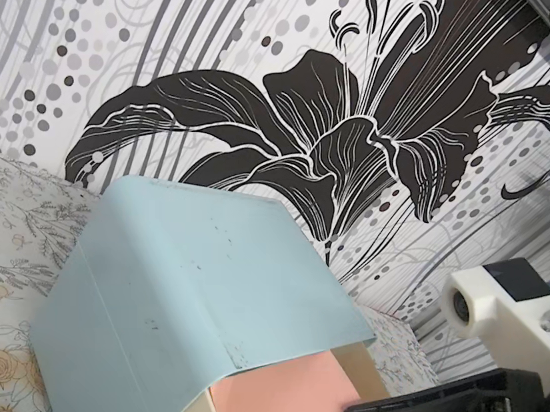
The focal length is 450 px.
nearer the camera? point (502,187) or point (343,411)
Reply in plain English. Closer: point (343,411)
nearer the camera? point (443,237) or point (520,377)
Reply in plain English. Closer: point (520,377)
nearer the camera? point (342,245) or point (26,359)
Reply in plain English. Closer: point (26,359)
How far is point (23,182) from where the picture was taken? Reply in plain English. Somewhere near 17.2 inches.
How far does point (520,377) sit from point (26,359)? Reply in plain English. My estimate is 12.3 inches.
